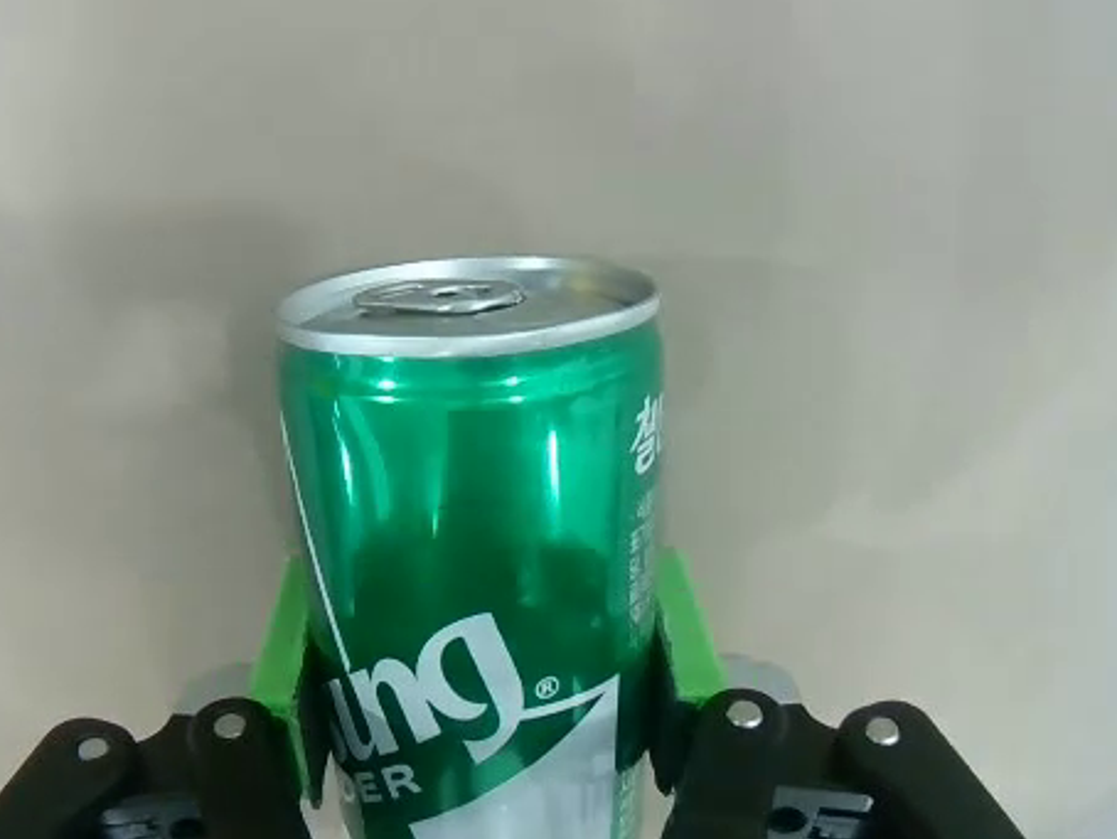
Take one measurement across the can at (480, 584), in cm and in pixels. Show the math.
Physical size ≈ 4.4 cm
Edge pixels: (315, 589), (650, 580)
Size in pixels = √((650 - 315)² + (589 - 580)²) = 335 px
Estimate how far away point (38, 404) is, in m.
0.150
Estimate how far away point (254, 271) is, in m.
0.141
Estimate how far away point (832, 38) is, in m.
0.124
